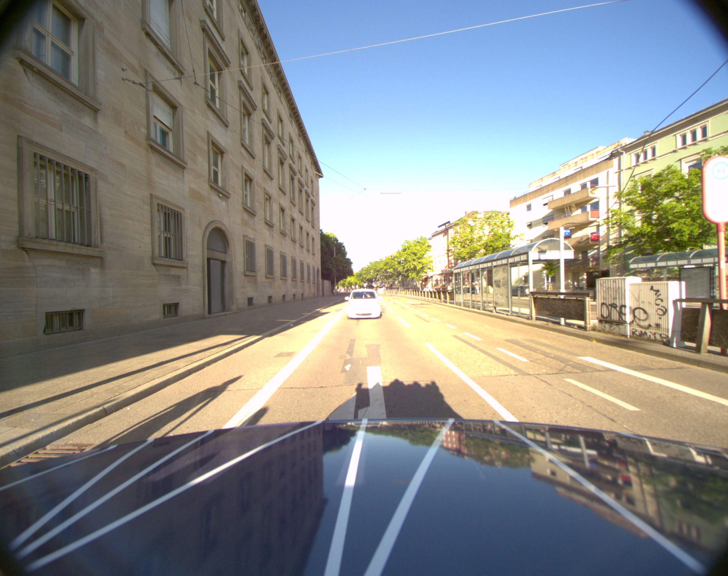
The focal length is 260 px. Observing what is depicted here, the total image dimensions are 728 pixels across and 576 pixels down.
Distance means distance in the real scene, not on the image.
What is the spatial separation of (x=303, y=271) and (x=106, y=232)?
72.5 feet

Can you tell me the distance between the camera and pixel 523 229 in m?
40.8

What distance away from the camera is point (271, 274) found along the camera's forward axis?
19.8m

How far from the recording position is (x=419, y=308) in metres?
18.5

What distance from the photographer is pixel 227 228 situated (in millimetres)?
13715

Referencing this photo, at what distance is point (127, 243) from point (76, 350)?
334 cm

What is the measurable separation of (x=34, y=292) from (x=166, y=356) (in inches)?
119

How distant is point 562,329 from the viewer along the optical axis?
8.11 meters

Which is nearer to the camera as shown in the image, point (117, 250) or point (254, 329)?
point (117, 250)

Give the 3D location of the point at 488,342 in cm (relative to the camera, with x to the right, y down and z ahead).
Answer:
(347, 146, 720)

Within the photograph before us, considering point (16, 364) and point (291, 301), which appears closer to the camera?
point (16, 364)

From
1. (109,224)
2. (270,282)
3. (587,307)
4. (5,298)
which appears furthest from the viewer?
(270,282)

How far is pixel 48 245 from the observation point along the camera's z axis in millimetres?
6140

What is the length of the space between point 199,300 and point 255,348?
18.6 ft

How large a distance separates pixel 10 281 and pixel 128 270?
2.73 metres

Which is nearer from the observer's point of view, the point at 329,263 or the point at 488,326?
the point at 488,326

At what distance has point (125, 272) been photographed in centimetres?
790

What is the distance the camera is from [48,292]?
19.7 feet

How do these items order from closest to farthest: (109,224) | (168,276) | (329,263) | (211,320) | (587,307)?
(587,307) → (109,224) → (168,276) → (211,320) → (329,263)

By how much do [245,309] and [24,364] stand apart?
10.3 m

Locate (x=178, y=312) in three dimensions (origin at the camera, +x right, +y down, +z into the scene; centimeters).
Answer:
(-739, 83, 1010)

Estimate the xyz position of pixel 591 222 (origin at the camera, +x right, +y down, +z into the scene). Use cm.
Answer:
(2732, -829, 3085)

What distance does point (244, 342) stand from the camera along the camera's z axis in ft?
26.0
